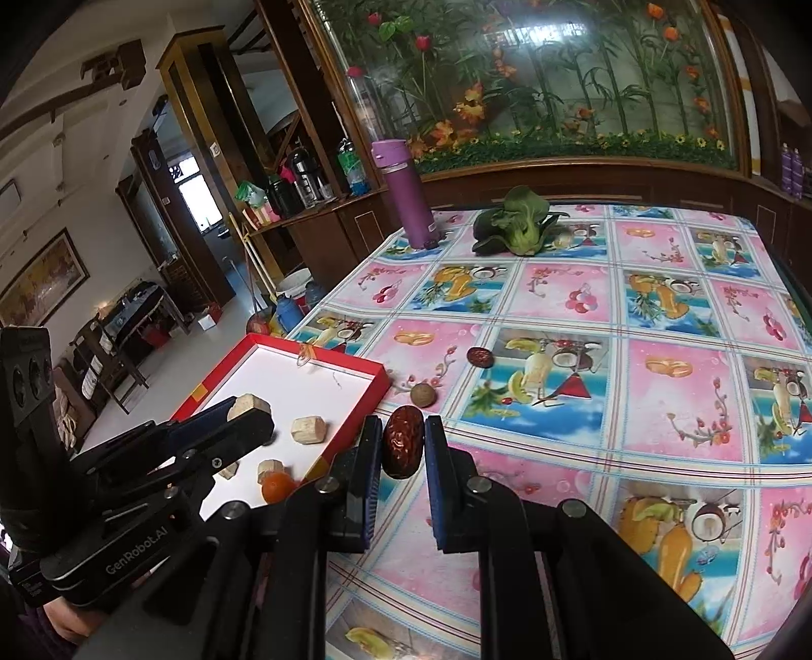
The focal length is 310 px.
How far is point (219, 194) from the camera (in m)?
1.835
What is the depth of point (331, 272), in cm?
178.4
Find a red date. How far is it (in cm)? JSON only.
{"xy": [402, 441], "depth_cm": 11.3}
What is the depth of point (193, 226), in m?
2.892
